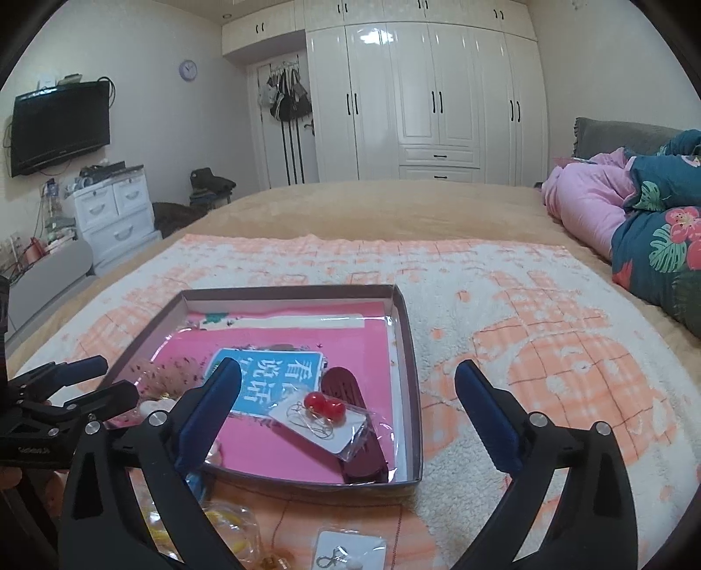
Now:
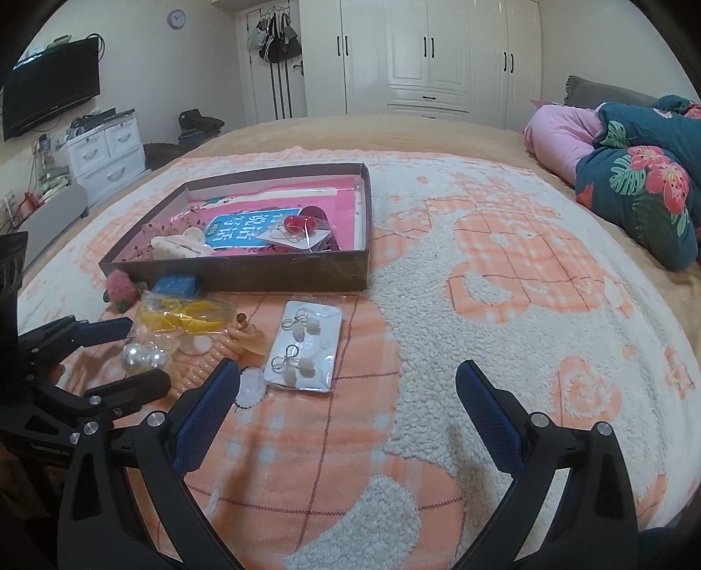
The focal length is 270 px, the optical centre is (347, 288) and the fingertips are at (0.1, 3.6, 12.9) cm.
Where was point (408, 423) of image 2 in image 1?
out of view
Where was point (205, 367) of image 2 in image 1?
out of view
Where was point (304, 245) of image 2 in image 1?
[332, 444]
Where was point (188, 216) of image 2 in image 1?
[186, 348]
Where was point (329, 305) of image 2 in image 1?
[371, 536]
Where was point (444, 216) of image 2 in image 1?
[495, 362]
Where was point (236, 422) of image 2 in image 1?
out of view
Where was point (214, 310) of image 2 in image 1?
[230, 529]
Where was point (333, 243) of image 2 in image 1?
[370, 436]
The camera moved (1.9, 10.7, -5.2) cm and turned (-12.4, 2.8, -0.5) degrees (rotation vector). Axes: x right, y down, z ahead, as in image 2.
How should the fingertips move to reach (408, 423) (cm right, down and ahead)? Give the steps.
Match in image 1: out of view, so can't triangulate
Depth by eye ≈ 12.6 cm
Right of the camera ≈ 3.2 cm
Down from the camera ≈ 7.1 cm
Offset = (right, down, depth) - fingertips = (3.2, 7.1, 12.6) - (0.1, 3.6, 12.9) = (3.1, 3.5, -0.3) cm
If I closed now, would that point be between the fingertips? no
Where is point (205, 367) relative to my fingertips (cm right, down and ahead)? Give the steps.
Match in image 1: out of view, so can't triangulate
Depth by eye ≈ 14.4 cm
Right of the camera ≈ -8.7 cm
Down from the camera ≈ 4.8 cm
Offset = (right, down, depth) - fingertips = (-8.7, 4.8, 14.4) - (0.1, 3.6, 12.9) = (-8.8, 1.2, 1.5) cm
If I closed now, would that point be between the fingertips? no
